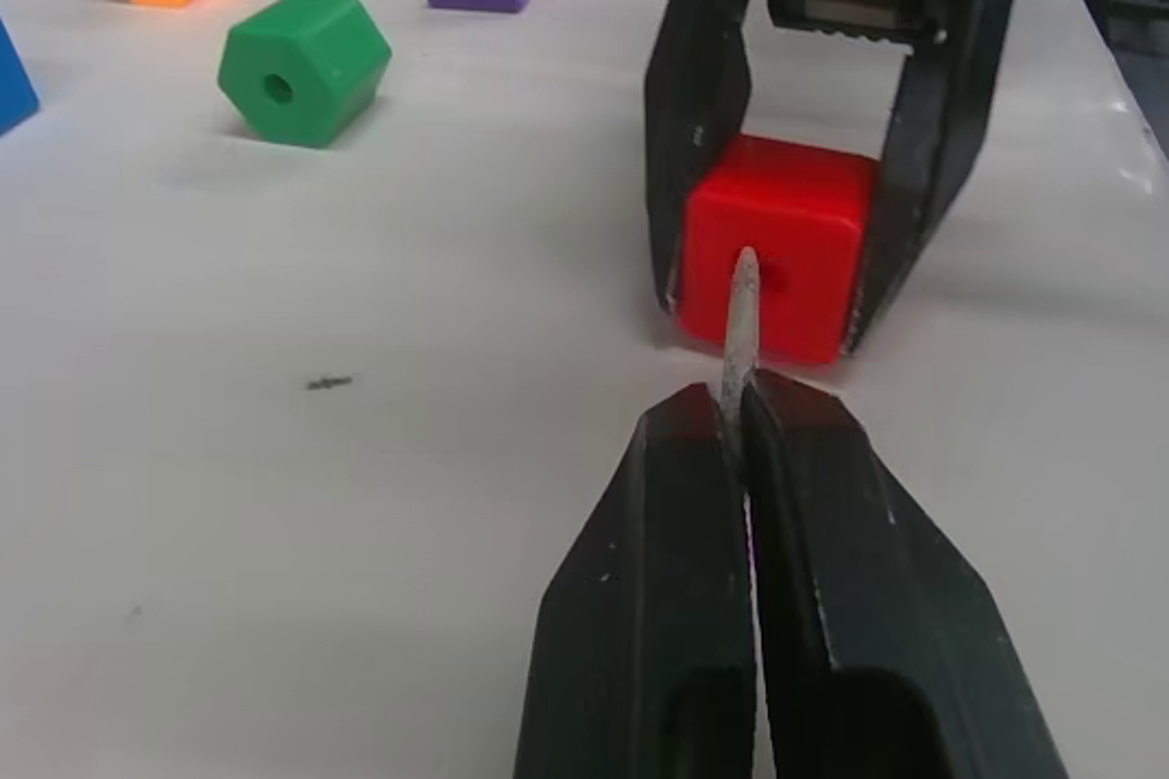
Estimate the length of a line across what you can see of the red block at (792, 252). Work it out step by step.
Actual size: about 3.0 cm
Edges: (683, 232), (861, 266)
Apparent size = sqrt((861 - 683)^2 + (266 - 232)^2) = 181 px
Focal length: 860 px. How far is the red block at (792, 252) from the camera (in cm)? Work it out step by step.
Depth = focal length * actual size / apparent size = 860 * 3.0 / 181 = 14.3 cm
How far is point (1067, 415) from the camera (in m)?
0.149
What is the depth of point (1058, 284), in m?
0.177
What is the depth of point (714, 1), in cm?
16.0
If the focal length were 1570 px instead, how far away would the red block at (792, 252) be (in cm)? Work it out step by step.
Depth = focal length * actual size / apparent size = 1570 * 3.0 / 181 = 26.0 cm
